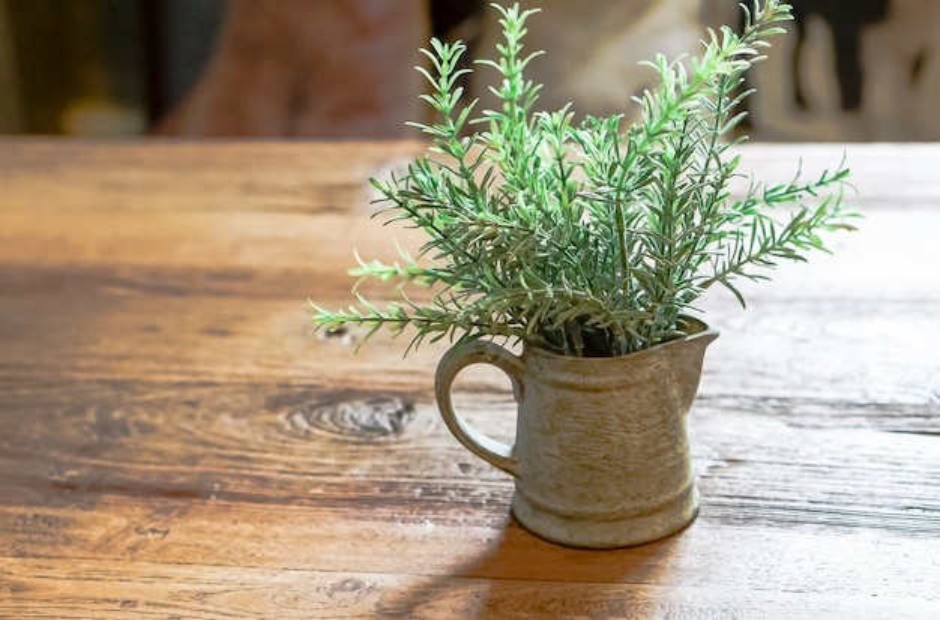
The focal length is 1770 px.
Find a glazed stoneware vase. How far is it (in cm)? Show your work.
Position in the image: (592, 437)
Endpoints: (436, 392), (691, 467)
Size in the image = sqrt((691 - 436)^2 + (467 - 392)^2) = 266 px
Real size: about 11.8 cm
Distance = focal length * real size / size in the image = 1770 * 11.8 / 266 = 78.5 cm
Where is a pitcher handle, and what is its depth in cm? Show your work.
Position in the image: (454, 418)
Endpoints: (469, 341), (491, 464)
Size in the image = sqrt((491 - 469)^2 + (464 - 341)^2) = 125 px
Real size: about 5.6 cm
Distance = focal length * real size / size in the image = 1770 * 5.6 / 125 = 79.3 cm
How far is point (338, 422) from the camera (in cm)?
94.3
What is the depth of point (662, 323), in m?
0.781
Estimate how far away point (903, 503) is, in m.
0.818
